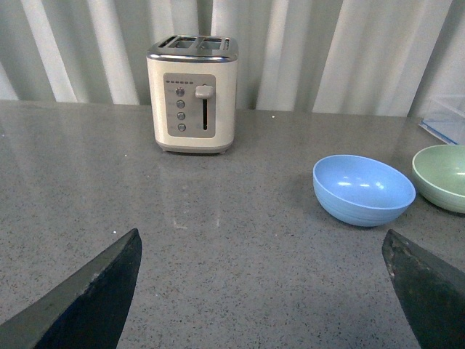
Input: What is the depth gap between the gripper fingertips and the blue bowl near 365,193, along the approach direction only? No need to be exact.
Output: 29 centimeters
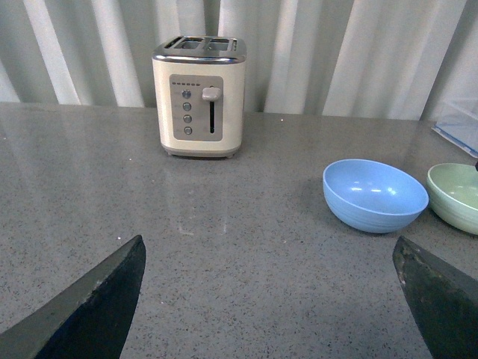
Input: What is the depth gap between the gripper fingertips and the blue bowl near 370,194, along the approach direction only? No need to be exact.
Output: 30 centimeters
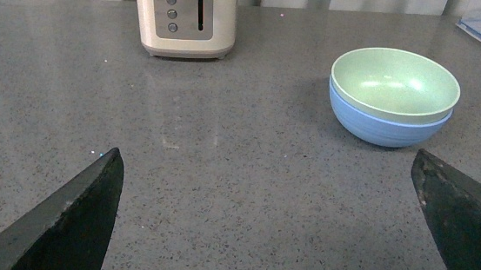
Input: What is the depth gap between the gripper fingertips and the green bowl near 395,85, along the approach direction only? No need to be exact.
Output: 31 centimeters
